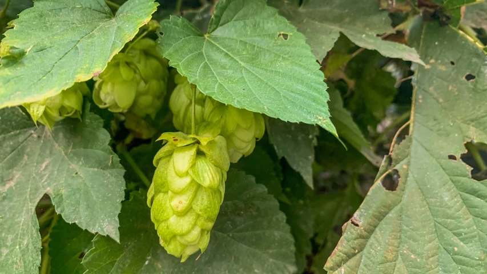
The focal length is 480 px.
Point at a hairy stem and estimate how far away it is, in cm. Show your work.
Pixel: (193, 110)
Edges: (193, 84), (193, 133)
Size in the image = 133 − 84 = 49 px
Physical size ≈ 1.7 cm
Distance from the camera = focal length × physical size / size in the image = 480 × 1.7 / 49 = 16.7 cm
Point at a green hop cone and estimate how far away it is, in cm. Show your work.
Pixel: (188, 189)
Edges: (176, 256), (200, 124)
Size in the image = √((200 − 176)² + (256 − 124)²) = 134 px
Physical size ≈ 4.4 cm
Distance from the camera = focal length × physical size / size in the image = 480 × 4.4 / 134 = 15.8 cm
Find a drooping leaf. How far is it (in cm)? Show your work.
Pixel: (349, 127)
Edges: (328, 88), (376, 165)
Size in the image = √((376 − 328)² + (165 − 88)²) = 91 px
Physical size ≈ 4.1 cm
Distance from the camera = focal length × physical size / size in the image = 480 × 4.1 / 91 = 21.6 cm
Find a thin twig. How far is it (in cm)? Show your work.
Pixel: (133, 165)
Edges: (118, 145), (149, 186)
Size in the image = √((149 − 118)² + (186 − 145)²) = 51 px
Physical size ≈ 2.3 cm
Distance from the camera = focal length × physical size / size in the image = 480 × 2.3 / 51 = 21.6 cm
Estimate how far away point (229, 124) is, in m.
0.168
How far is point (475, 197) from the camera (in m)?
0.189
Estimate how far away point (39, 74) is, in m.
0.148
